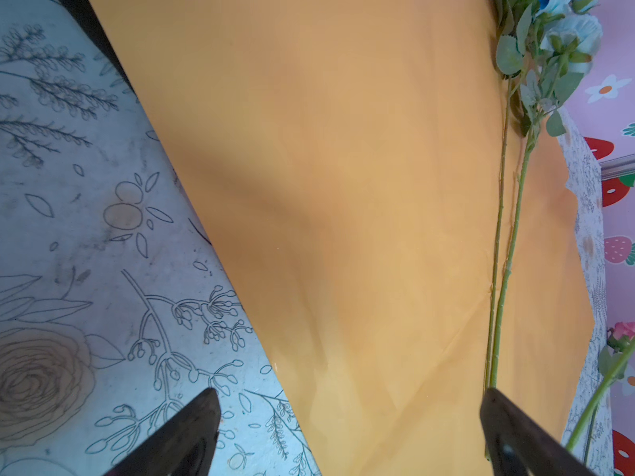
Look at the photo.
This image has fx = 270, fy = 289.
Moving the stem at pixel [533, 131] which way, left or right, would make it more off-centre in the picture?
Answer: right
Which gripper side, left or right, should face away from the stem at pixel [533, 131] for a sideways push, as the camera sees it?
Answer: left
